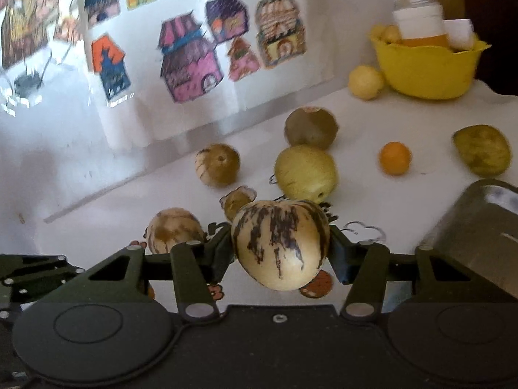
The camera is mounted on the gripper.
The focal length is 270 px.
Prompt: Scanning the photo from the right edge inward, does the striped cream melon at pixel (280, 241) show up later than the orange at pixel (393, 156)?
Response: yes

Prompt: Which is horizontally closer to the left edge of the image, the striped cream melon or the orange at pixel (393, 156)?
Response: the striped cream melon

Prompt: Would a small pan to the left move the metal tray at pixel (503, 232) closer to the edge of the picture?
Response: yes

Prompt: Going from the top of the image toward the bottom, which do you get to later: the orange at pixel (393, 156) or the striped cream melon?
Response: the striped cream melon

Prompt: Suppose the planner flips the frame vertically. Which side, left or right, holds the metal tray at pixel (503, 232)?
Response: right

